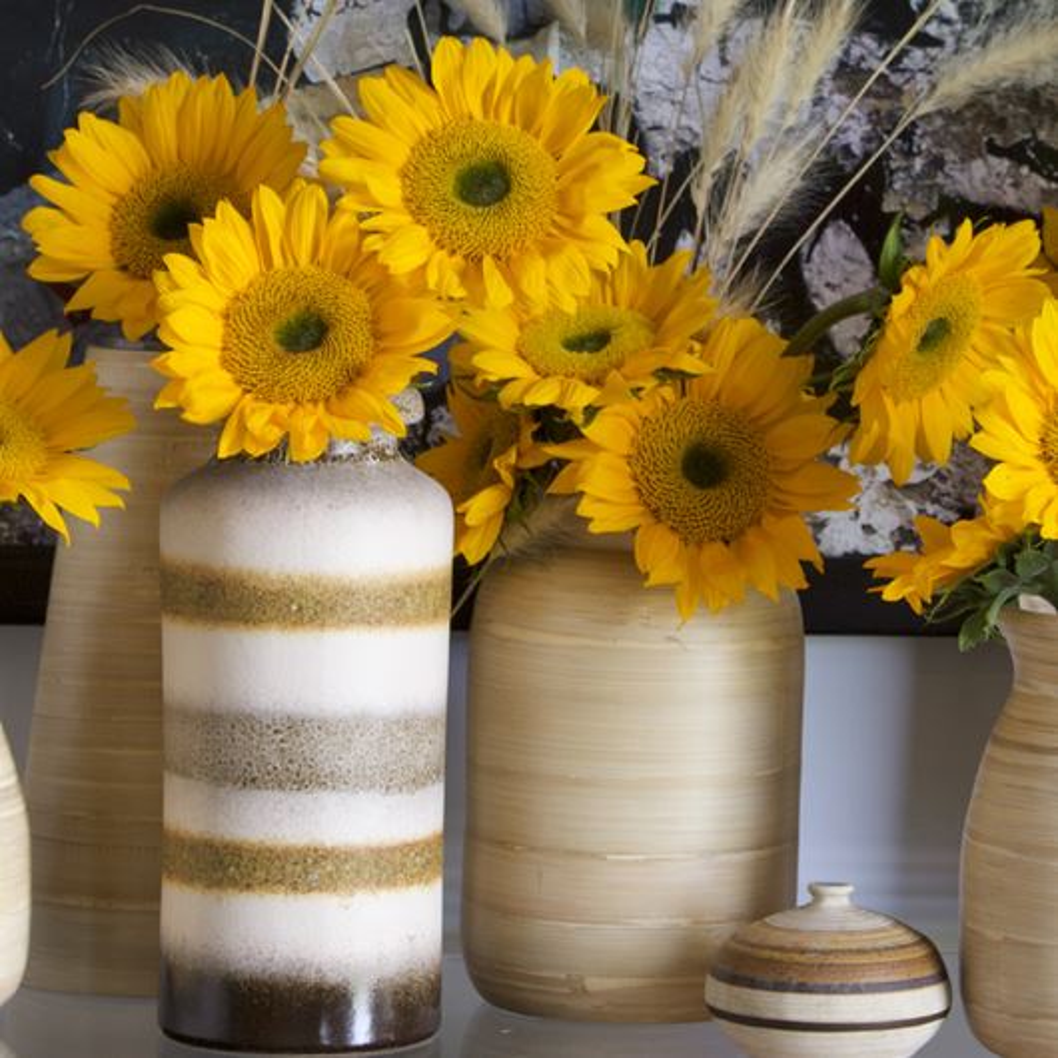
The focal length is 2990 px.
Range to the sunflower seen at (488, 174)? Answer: 4ft, roughly.
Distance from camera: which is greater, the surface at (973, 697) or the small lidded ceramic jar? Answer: The surface at (973, 697) is the farther one.
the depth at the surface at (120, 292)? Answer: The depth is 4ft.
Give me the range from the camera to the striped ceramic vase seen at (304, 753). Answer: 4ft, roughly.
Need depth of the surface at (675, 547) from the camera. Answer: About 4ft.
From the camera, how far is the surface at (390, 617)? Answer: It's roughly 4ft from the lens.
